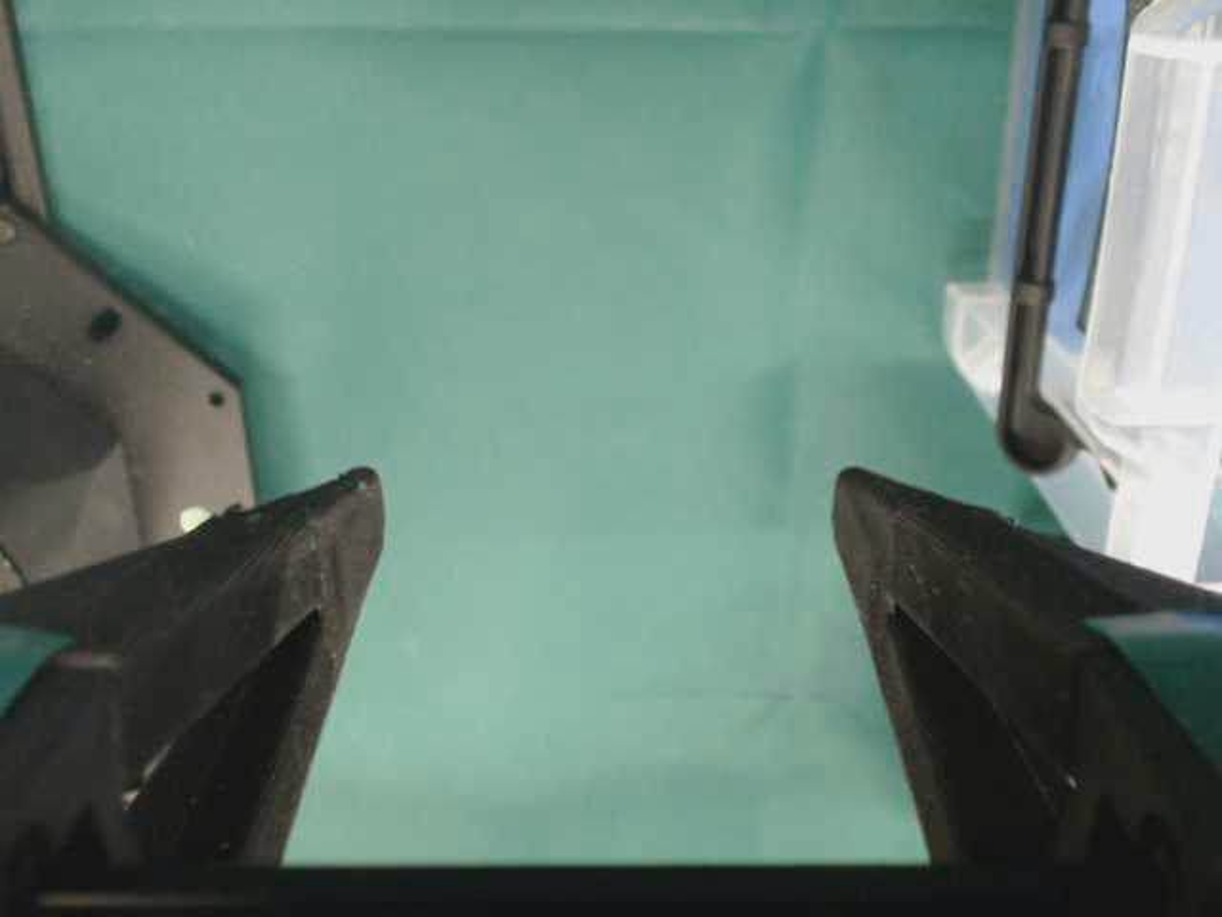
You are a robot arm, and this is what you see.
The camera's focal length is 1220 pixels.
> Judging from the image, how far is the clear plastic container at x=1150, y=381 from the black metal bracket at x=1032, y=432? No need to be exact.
~7 centimetres
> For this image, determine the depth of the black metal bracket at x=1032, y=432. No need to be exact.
~31 centimetres
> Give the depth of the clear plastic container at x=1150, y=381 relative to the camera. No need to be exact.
~24 centimetres
